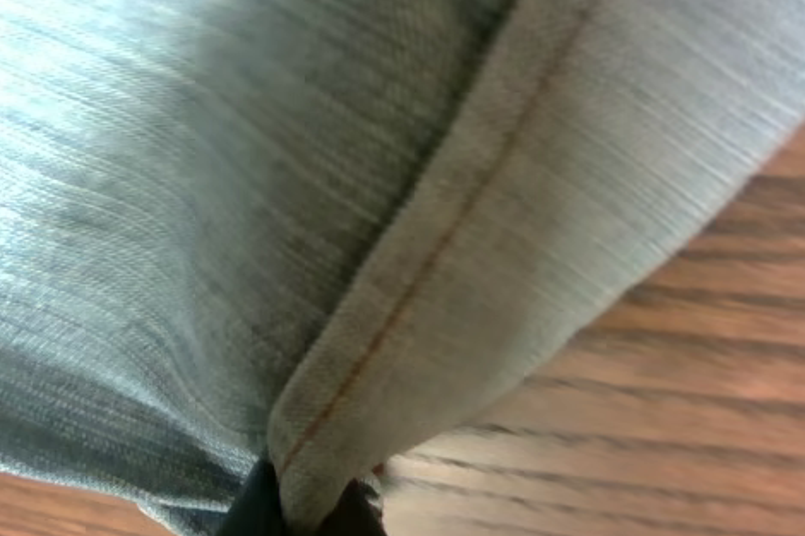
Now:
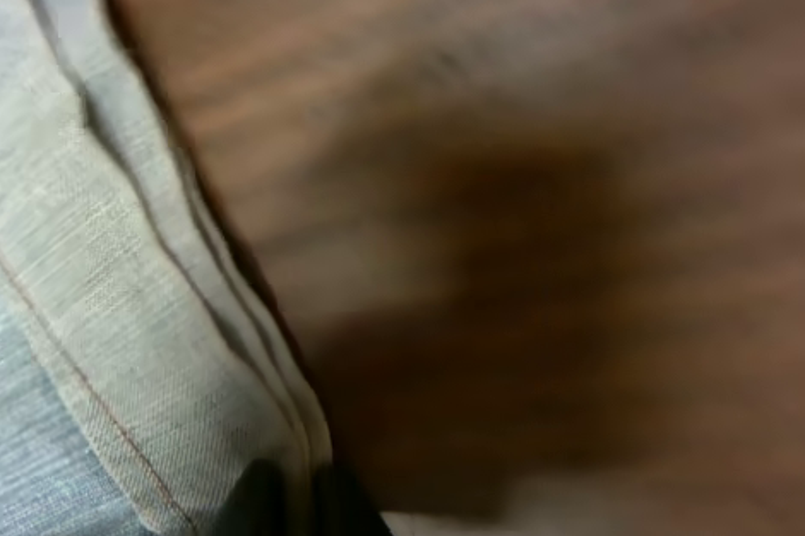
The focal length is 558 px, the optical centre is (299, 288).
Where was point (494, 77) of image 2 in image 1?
out of view
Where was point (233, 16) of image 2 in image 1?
out of view
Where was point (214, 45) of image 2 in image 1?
out of view
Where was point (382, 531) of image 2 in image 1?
on the gripper
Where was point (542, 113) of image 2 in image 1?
out of view
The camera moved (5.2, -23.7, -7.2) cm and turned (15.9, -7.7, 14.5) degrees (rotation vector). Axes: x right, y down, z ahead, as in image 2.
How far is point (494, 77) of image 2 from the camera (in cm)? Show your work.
Same point in image 1: out of view, so can't triangulate
Depth by eye ≈ 7.8 cm
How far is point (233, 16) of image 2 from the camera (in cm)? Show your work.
Same point in image 1: out of view, so can't triangulate
Depth by eye ≈ 8.5 cm
